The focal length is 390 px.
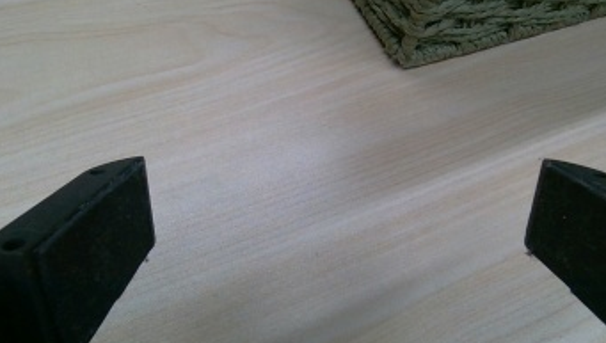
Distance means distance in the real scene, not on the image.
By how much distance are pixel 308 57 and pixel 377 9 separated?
0.041 metres

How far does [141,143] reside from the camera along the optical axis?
148 millimetres

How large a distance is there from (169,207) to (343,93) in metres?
0.086

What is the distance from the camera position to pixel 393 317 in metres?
0.124

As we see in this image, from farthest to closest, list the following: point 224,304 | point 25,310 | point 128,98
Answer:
point 128,98 → point 224,304 → point 25,310

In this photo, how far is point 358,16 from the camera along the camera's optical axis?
0.194m

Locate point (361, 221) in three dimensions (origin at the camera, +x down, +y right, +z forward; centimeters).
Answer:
(1.8, 2.1, 13.9)

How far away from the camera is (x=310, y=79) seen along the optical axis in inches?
6.70

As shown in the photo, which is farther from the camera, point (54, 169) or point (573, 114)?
point (573, 114)

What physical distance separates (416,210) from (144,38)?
5.47 inches

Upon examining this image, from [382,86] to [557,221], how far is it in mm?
106

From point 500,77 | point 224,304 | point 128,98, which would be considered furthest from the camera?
point 500,77

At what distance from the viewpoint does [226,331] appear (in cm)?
11.8

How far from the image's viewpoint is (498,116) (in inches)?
6.66

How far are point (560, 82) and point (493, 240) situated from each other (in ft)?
0.322

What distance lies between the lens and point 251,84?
16.6cm

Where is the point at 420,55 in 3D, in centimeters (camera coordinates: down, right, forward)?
(-5.3, 5.4, 17.4)

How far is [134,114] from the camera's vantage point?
154 millimetres

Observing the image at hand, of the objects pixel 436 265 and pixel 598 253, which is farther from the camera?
pixel 436 265

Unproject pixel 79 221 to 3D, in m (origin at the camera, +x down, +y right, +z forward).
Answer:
(0.008, -0.038, 0.066)

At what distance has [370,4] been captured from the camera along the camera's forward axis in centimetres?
18.5

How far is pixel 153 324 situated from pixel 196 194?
44 millimetres

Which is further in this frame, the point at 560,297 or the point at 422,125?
the point at 422,125
